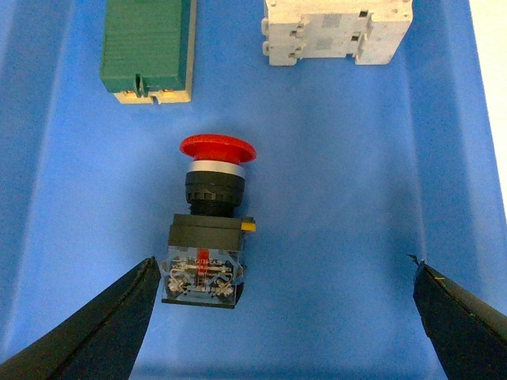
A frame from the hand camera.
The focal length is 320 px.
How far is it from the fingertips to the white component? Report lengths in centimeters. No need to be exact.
about 13 cm
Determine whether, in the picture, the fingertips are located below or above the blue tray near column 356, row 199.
below
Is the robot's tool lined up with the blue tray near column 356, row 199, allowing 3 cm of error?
nope
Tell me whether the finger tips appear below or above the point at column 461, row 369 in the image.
above
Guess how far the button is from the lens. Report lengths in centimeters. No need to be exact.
about 14 cm
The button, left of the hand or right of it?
left
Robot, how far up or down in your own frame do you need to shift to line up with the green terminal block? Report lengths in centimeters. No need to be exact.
up by 5 cm
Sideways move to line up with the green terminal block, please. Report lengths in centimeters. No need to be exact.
left by 6 cm
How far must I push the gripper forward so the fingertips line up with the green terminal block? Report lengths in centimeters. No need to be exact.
about 11 cm
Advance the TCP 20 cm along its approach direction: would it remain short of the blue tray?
nope
